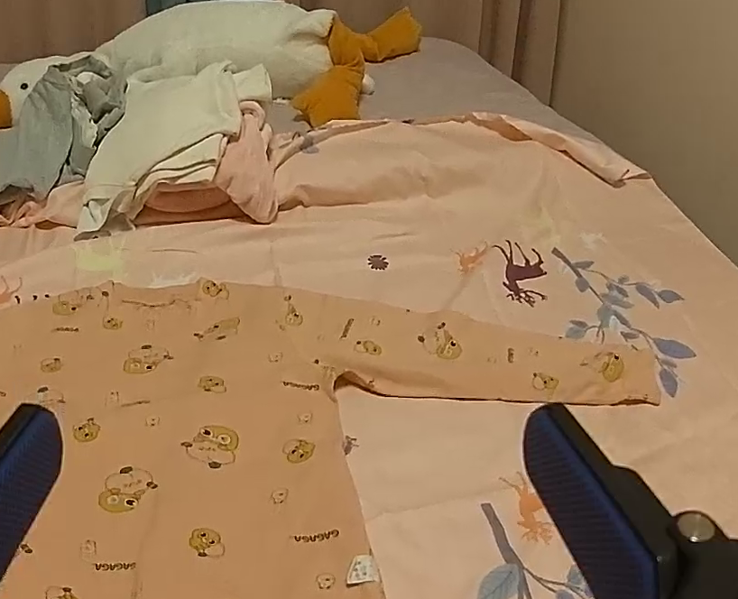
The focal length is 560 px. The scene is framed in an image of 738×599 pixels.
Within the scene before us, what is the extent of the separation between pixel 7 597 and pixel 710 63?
152.3cm

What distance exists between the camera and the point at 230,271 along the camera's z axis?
2.120 feet

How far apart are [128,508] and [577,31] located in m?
1.742

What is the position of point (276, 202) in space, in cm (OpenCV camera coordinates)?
(-12.3, -13.0, 72.6)

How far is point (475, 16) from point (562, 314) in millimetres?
1231

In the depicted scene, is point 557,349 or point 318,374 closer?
point 318,374

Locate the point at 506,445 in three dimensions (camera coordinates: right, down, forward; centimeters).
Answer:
(12.2, 12.8, 46.4)

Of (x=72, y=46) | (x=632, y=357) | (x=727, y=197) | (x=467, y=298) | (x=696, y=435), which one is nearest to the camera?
(x=696, y=435)

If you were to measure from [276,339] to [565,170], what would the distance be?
59.3 centimetres

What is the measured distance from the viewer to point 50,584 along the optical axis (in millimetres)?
302

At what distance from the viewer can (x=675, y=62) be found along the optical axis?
117.1 cm

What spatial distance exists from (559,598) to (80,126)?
84.5cm

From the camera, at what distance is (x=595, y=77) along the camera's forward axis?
1504 millimetres

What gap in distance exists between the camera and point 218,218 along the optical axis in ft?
2.382

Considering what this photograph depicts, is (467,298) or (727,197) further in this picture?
(727,197)

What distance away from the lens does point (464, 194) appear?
0.822m

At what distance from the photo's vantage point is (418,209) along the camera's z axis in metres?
0.793

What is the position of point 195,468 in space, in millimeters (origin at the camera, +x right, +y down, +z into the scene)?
(-133, 135, 406)

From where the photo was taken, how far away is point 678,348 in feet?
1.884

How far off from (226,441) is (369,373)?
15.3cm

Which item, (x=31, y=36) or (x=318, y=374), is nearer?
(x=318, y=374)

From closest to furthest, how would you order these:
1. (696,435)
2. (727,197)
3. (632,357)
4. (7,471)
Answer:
1. (7,471)
2. (696,435)
3. (632,357)
4. (727,197)

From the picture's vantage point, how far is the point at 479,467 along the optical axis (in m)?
0.441
